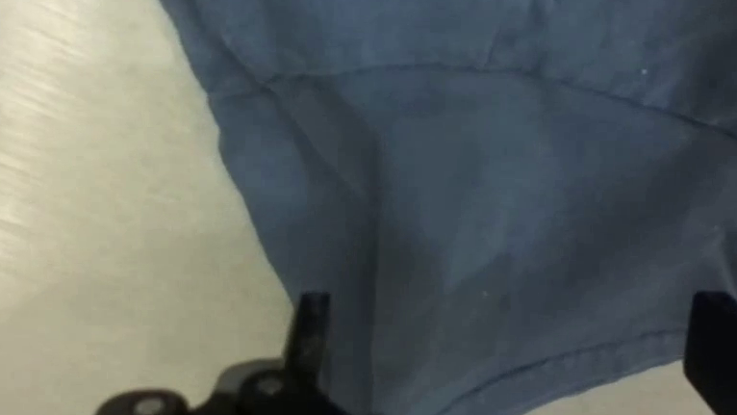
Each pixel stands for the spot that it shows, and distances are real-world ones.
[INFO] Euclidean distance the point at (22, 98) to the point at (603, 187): 177 millimeters.
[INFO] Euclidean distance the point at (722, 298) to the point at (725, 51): 79 millimeters.
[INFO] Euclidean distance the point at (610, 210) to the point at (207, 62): 126 millimeters.
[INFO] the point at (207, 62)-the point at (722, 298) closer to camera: The point at (722, 298).
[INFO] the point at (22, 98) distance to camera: 214 millimeters.
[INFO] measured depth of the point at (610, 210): 213 millimeters.
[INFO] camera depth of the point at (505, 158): 207 millimeters.
